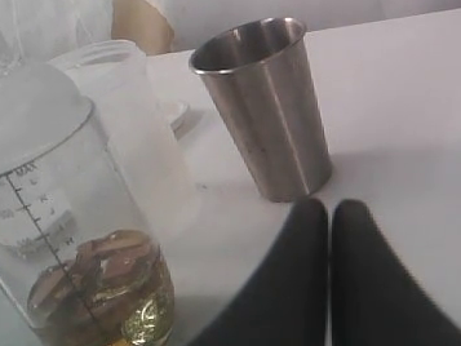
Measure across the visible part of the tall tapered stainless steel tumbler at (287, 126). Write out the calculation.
Actual size ≈ 13.8 cm
Edges: (238, 27), (318, 187)
Size in the image = sqrt((318 - 238)^2 + (187 - 27)^2) = 179 px
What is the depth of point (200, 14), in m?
0.891
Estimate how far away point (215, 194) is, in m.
0.522
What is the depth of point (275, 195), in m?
0.484
